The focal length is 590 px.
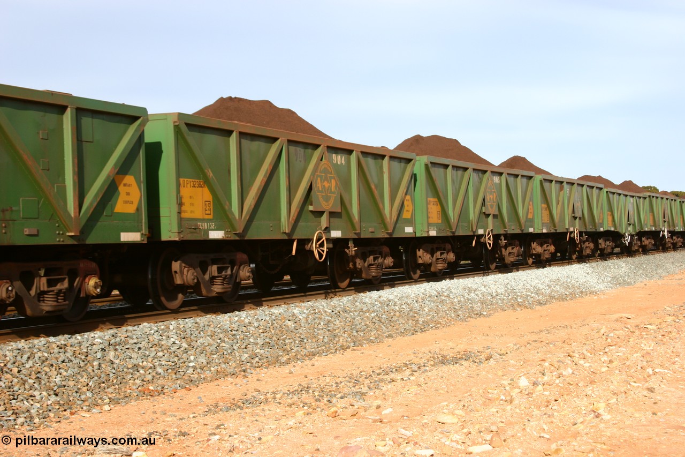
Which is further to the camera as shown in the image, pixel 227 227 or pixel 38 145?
pixel 227 227

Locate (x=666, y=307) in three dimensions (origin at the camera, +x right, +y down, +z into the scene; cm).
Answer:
(682, 165, 1250)

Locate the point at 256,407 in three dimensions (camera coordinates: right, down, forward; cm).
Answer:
(-85, 177, 586)

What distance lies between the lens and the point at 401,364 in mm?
7570

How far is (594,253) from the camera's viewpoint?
101 feet

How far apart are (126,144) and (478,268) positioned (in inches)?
572

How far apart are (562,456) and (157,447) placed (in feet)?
9.99

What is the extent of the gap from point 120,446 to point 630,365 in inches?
195

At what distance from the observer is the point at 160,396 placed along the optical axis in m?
6.52

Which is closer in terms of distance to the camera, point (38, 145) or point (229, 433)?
point (229, 433)

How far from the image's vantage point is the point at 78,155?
8.59 m

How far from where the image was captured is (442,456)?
405 cm

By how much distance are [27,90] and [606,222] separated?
28.7 meters

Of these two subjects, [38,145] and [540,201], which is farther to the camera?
[540,201]

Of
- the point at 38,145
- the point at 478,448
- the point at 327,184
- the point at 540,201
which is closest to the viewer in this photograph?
the point at 478,448

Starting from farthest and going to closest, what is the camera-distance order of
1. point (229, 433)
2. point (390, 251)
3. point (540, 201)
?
1. point (540, 201)
2. point (390, 251)
3. point (229, 433)

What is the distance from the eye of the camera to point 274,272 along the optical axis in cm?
1319

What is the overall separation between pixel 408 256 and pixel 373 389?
10.5m

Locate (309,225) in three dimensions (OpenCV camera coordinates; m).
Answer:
(-0.73, -0.07, 12.91)

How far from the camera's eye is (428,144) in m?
78.4

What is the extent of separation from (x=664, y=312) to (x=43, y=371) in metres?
10.8

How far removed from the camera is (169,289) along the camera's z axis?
10414 mm

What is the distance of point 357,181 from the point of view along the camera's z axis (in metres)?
14.3
